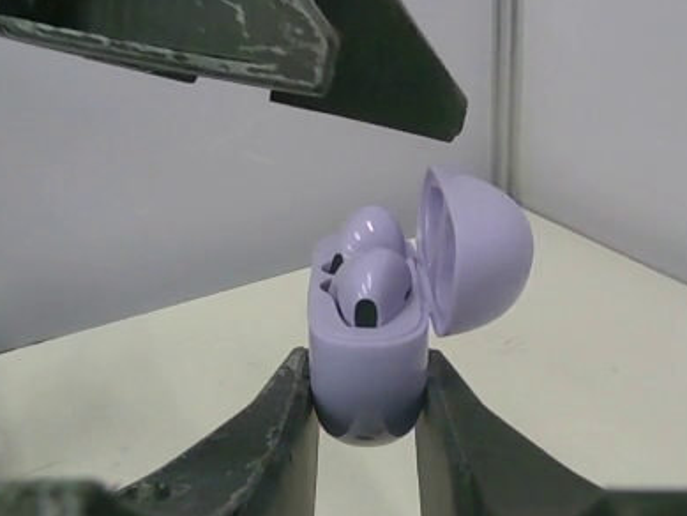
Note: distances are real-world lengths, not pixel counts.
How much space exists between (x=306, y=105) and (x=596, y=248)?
25.46 inches

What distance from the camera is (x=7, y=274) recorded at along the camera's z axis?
768 millimetres

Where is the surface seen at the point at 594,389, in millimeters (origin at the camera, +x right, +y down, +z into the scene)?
(213, 112, 569)

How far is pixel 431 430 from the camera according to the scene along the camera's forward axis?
11.2cm

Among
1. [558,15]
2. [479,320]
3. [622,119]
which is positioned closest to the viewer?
[479,320]

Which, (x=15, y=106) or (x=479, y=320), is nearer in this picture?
(x=479, y=320)

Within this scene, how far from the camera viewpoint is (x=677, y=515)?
3.2 centimetres

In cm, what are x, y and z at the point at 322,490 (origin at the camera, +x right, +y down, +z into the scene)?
(-1.5, 16.8, 49.3)

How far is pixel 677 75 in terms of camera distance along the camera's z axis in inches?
27.32

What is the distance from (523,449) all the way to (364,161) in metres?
0.829

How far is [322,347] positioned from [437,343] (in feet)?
1.831

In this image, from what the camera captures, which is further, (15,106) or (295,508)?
(15,106)

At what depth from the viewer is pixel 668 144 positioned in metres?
0.726

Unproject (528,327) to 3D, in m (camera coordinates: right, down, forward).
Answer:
(0.182, 0.069, 0.664)

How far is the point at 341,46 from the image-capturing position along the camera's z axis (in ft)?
0.784

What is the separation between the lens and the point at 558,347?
631 millimetres

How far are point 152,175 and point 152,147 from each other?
3.3 centimetres

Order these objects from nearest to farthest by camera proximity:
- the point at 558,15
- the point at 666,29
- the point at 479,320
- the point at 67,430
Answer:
the point at 479,320 → the point at 67,430 → the point at 666,29 → the point at 558,15

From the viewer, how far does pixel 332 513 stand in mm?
471

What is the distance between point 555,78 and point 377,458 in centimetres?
56.2

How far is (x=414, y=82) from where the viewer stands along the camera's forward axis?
229 mm

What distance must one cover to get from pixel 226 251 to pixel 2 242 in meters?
0.249
